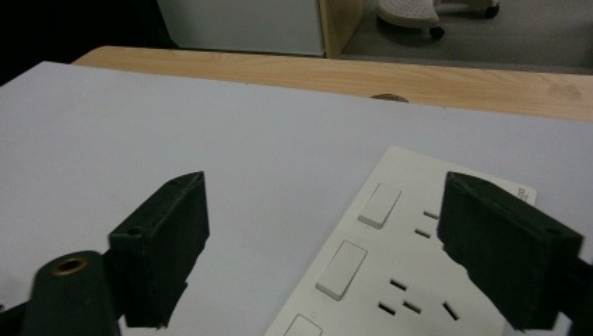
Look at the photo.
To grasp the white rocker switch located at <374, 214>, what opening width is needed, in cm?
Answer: 1.2 cm
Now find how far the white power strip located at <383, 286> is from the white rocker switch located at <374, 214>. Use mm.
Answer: 39 mm
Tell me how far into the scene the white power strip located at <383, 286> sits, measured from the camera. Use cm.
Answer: 14.4 cm
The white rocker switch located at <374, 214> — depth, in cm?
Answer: 16.8 cm
